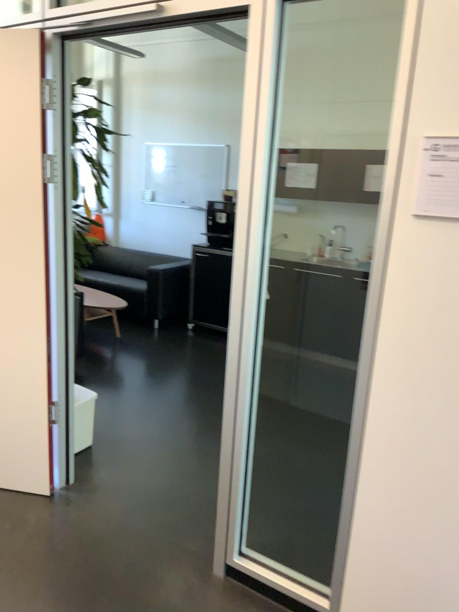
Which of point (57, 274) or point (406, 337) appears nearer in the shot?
point (406, 337)

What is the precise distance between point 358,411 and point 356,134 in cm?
370

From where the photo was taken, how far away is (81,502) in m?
2.46

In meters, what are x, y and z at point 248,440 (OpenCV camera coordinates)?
(0.08, 0.55, 2.00)

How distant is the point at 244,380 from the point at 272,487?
1069 mm

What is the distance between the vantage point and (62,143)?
2.25m

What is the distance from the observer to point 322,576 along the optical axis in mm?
2088

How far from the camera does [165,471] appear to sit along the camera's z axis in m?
2.75

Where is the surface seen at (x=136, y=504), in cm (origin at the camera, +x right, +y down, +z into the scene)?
(-44, 98, 245)

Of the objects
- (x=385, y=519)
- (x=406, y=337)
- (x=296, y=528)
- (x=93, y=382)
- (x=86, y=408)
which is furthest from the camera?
(x=93, y=382)

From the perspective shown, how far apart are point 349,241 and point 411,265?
3.48 m

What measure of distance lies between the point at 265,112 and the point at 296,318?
313cm

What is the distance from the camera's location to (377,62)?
4414 mm

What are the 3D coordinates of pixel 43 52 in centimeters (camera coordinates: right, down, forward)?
(-76, -101, 209)

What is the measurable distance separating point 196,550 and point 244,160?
1612mm

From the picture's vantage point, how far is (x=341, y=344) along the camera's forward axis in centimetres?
451

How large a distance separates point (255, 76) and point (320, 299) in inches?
121

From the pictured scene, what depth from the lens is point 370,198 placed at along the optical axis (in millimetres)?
4539

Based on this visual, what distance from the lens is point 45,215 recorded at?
2221 mm

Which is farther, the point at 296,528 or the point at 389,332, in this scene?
the point at 296,528

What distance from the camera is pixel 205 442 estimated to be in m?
3.06

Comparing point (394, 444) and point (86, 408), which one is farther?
point (86, 408)

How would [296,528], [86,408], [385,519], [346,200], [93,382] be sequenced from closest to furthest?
[385,519], [296,528], [86,408], [93,382], [346,200]
